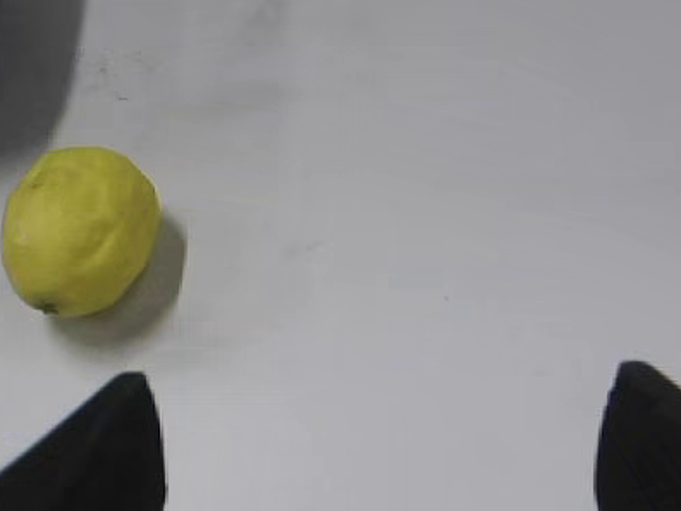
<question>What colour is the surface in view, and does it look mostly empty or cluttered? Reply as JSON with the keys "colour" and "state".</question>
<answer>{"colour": "white", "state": "mostly empty"}</answer>
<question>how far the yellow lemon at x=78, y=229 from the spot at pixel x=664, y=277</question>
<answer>10.6 inches</answer>
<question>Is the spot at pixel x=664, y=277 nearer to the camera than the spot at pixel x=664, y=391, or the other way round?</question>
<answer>The spot at pixel x=664, y=391</answer>
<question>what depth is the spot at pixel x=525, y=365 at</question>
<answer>14.8 inches</answer>
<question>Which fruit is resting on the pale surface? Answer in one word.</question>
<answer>Lemon</answer>
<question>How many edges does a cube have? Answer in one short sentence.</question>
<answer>A cube has twelve edges.</answer>
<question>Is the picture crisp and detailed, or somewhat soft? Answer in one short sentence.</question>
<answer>The picture is somewhat soft, with little fine detail.</answer>
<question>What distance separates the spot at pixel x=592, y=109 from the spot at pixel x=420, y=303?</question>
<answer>6.1 inches</answer>
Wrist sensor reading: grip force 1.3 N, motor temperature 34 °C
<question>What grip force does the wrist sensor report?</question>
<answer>A grip force of 1.3 N</answer>
